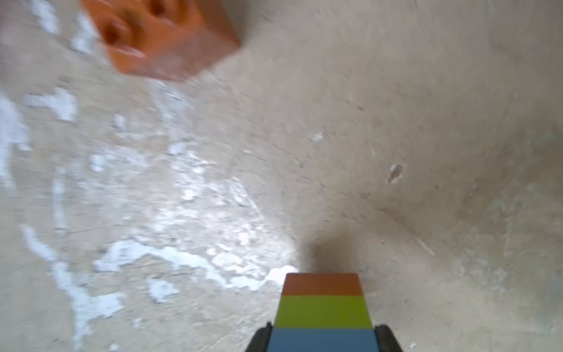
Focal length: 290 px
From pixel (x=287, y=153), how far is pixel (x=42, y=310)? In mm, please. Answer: 154
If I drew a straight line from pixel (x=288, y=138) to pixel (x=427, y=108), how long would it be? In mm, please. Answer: 62
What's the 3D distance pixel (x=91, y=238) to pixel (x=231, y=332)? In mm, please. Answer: 83
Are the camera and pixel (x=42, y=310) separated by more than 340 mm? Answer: no
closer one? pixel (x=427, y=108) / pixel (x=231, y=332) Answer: pixel (x=427, y=108)
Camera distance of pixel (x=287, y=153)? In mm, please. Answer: 134
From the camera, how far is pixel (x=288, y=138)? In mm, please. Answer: 132
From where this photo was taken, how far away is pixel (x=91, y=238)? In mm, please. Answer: 160
